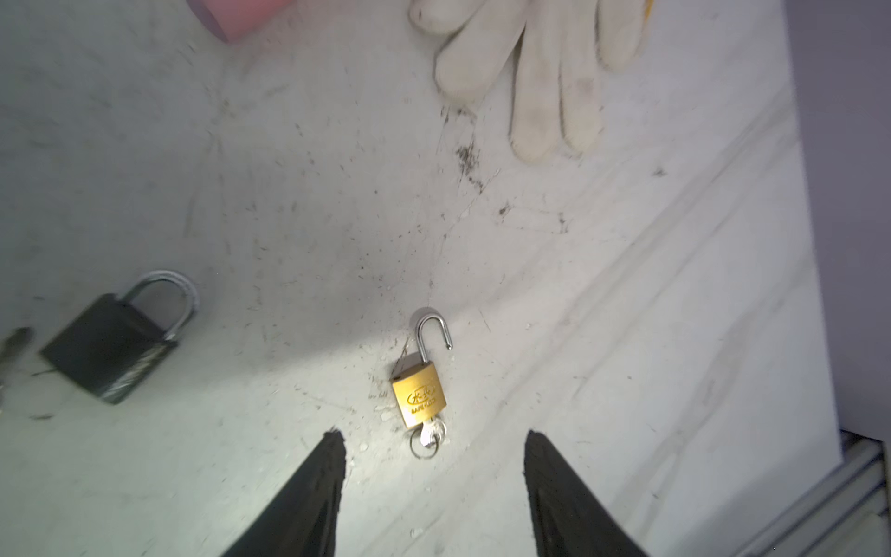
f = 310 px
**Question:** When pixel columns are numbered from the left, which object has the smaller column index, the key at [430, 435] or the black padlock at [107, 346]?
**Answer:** the black padlock

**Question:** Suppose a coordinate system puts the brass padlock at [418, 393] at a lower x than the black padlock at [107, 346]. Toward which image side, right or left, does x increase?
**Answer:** left

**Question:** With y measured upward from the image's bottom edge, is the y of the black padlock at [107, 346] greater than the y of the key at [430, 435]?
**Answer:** yes

